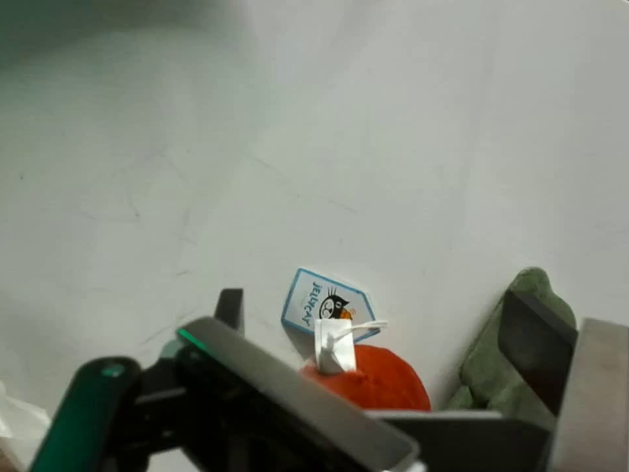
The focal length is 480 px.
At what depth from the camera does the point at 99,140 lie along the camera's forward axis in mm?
262

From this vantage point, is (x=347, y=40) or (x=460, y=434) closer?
(x=460, y=434)

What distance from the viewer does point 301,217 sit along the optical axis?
27.3cm

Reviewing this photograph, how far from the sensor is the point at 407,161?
0.912 feet

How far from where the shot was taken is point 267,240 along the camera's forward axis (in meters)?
0.272

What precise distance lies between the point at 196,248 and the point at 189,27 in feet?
0.403

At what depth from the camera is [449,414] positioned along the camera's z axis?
0.319ft

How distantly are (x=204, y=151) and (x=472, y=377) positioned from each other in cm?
18.9

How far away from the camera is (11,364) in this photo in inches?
10.35

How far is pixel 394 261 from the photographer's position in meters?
0.279

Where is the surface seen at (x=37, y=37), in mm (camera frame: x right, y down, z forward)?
(-153, -110, 257)

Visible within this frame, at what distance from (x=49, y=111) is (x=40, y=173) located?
0.035 m

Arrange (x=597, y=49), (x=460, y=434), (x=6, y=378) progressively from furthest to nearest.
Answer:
1. (x=597, y=49)
2. (x=6, y=378)
3. (x=460, y=434)

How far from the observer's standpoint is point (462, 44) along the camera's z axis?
0.279m

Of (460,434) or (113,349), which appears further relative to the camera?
(113,349)

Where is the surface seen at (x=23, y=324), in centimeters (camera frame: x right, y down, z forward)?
(-16.5, 5.0, 26.3)

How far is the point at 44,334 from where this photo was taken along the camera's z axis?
0.264 meters

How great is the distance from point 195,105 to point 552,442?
9.39 inches

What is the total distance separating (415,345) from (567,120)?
0.513ft

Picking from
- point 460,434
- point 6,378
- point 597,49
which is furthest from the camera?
point 597,49

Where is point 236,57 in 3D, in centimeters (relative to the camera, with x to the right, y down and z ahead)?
(-4.4, -10.0, 26.7)

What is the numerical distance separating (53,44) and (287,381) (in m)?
0.254
